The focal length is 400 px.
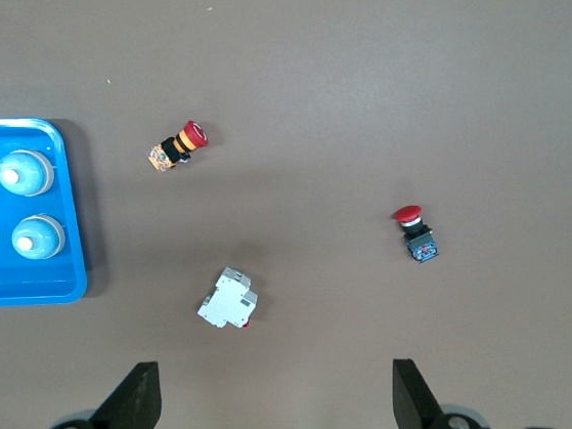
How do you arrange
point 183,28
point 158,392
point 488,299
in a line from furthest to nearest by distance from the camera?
1. point 488,299
2. point 183,28
3. point 158,392

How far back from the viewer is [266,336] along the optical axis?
62.5cm

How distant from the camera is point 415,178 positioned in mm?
564

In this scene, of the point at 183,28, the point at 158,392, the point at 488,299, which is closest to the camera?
the point at 158,392

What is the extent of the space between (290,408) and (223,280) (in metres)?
0.261

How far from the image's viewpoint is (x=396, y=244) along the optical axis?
0.586 m

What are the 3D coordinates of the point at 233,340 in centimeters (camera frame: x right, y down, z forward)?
(-8.3, 20.0, 62.8)

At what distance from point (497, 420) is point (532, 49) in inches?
23.16

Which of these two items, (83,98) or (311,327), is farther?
(311,327)

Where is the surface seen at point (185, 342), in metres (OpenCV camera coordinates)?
(-0.159, 0.204, 0.631)

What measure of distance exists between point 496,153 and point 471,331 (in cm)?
28.1

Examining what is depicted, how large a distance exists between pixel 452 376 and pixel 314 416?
0.239 m

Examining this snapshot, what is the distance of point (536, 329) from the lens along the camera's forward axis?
1.998 feet

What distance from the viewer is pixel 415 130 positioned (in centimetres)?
54.9

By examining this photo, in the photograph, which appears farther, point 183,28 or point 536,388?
point 536,388

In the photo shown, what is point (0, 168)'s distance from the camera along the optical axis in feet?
1.744

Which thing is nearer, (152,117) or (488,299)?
(152,117)

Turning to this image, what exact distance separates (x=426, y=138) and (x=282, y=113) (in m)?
0.204

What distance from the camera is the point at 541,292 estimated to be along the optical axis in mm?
596

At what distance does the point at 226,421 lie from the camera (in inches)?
26.05

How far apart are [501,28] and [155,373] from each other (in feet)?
1.924

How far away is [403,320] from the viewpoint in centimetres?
61.2

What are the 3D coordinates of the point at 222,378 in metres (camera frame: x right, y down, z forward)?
(-0.103, 0.268, 0.643)
